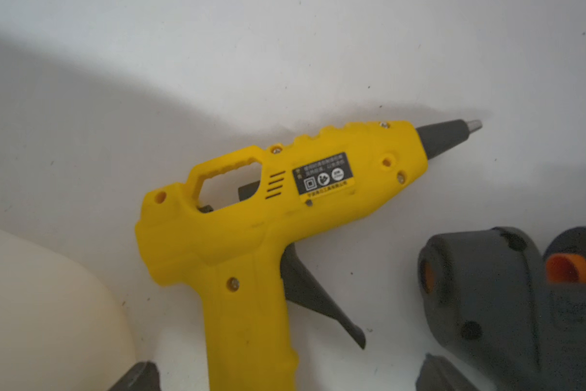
- the yellow gun from gripper fingertips (mm): 59
